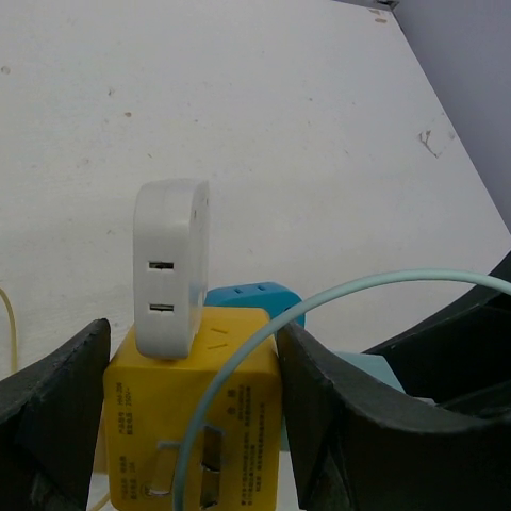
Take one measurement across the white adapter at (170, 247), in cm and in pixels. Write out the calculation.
True size ≈ 5.2 cm
Endpoints: (170, 179), (170, 358)
Apparent size = 358 - 179 = 179 px
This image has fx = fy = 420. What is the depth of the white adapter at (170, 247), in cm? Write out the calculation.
Distance = focal length · true size / apparent size = 420 · 5.2 / 179 = 12.2 cm
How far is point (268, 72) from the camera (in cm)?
50.3
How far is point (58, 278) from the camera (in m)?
0.310
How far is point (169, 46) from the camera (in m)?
0.447
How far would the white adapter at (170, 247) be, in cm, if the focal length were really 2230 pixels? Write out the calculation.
Distance = focal length · true size / apparent size = 2230 · 5.2 / 179 = 64.8 cm
